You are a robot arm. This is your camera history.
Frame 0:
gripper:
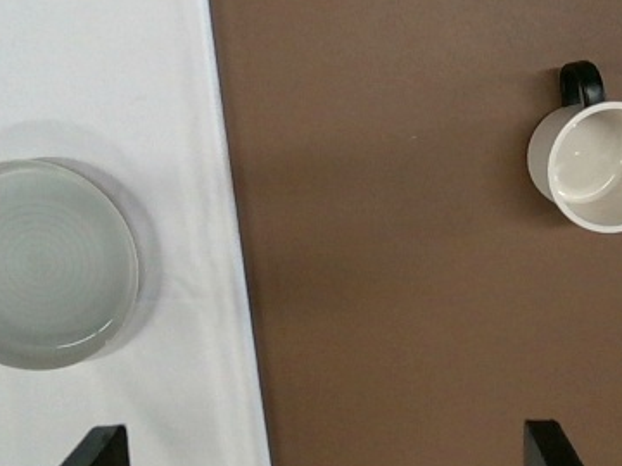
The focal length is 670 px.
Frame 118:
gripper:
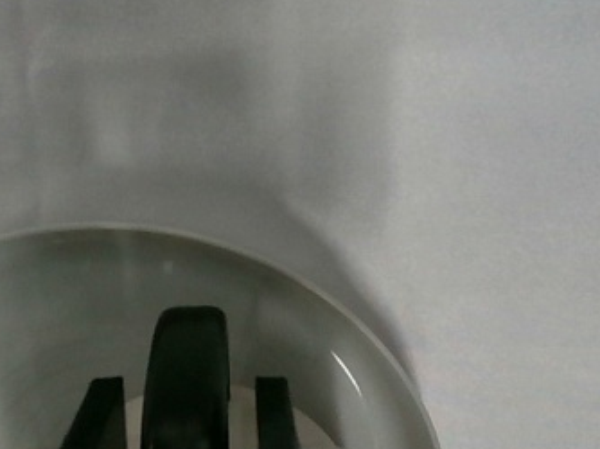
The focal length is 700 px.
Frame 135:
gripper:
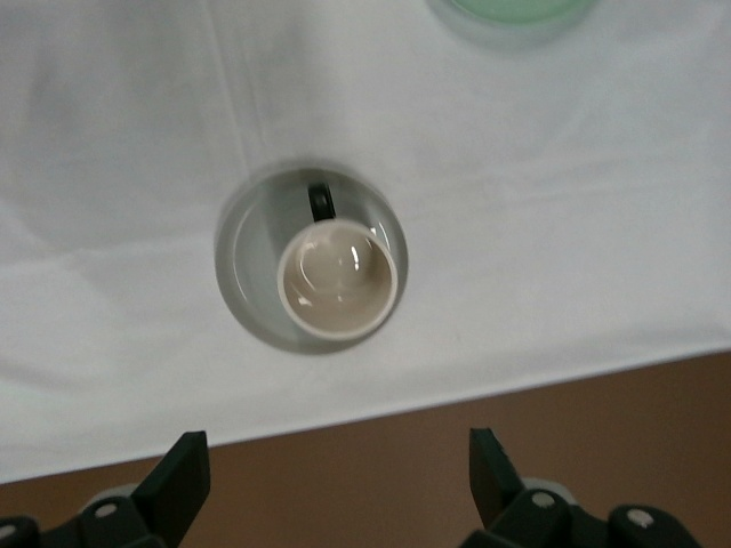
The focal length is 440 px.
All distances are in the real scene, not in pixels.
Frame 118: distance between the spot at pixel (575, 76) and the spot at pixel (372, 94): 5.3 cm.
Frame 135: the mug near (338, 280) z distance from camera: 43.8 cm.
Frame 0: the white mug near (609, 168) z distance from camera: 53.5 cm.
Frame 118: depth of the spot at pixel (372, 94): 18.2 cm.
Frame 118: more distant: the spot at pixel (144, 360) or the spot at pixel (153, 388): The spot at pixel (144, 360).
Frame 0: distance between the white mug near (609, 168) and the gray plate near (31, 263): 49.9 cm.
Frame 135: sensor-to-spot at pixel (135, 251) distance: 43.0 cm.
